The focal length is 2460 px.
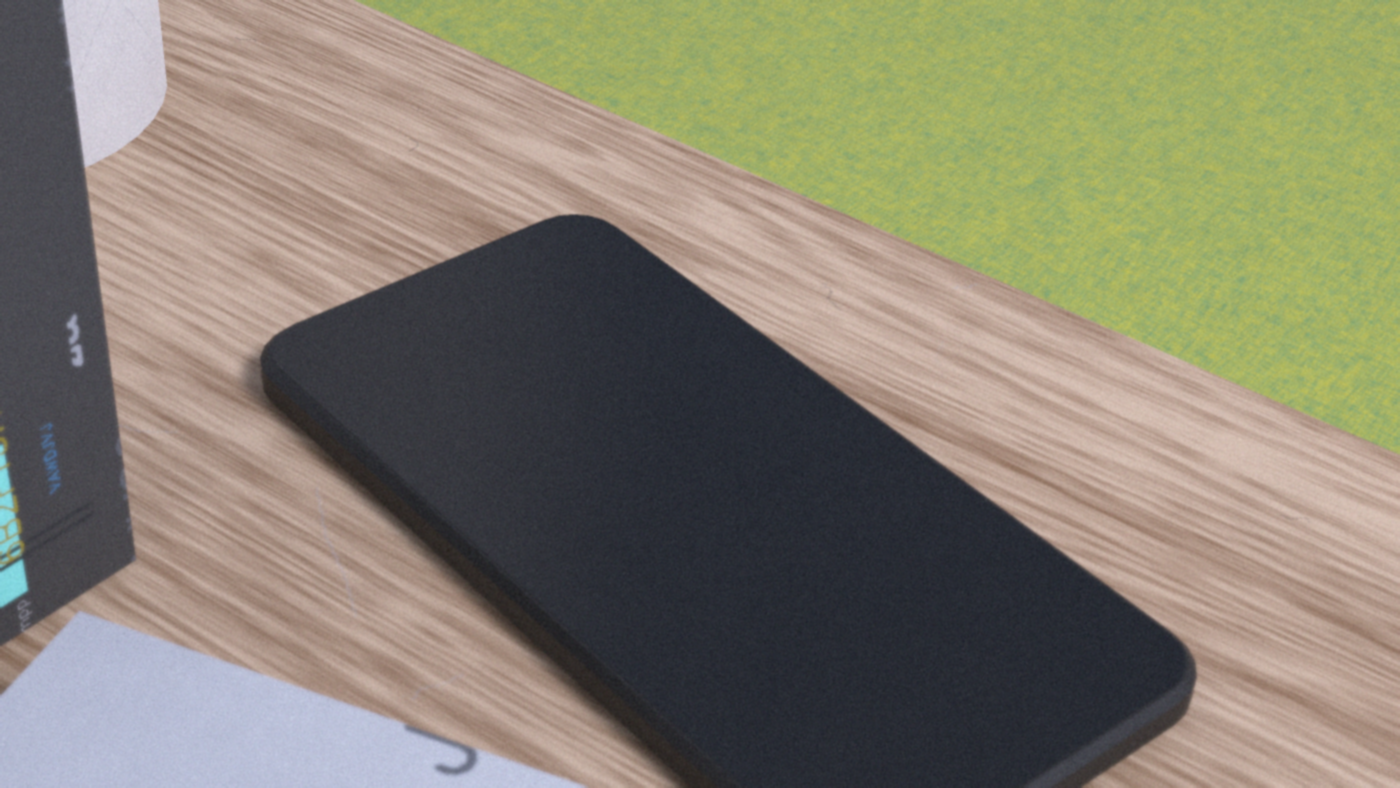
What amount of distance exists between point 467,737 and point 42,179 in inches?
4.04

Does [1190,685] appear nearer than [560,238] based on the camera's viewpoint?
Yes

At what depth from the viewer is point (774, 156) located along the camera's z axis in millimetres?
2247

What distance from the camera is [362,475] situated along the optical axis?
0.409 m

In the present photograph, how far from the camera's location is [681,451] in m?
0.411

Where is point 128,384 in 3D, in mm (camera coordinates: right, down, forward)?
(-100, -2, 432)

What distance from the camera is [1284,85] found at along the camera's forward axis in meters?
2.388

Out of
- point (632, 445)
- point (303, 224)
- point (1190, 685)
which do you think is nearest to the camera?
point (1190, 685)

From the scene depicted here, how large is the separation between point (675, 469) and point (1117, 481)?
0.254 feet

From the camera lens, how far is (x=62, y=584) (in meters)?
0.384

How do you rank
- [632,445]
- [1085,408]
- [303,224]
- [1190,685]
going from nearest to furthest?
1. [1190,685]
2. [632,445]
3. [1085,408]
4. [303,224]

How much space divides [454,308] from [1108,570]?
0.410ft

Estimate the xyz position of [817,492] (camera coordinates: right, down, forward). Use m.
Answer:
(0.019, 0.016, 0.404)

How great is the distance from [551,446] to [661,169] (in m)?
0.101

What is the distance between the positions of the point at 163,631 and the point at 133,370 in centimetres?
6.8

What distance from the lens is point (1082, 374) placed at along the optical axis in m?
0.446

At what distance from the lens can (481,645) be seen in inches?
15.13

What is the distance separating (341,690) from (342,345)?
0.077 m

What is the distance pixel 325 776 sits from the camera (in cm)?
32.5

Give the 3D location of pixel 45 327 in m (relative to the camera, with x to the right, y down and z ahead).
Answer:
(-0.095, -0.010, 0.357)

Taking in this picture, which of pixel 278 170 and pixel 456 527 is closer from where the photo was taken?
pixel 456 527

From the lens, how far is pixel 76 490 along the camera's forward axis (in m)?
0.377

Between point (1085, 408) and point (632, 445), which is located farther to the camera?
point (1085, 408)
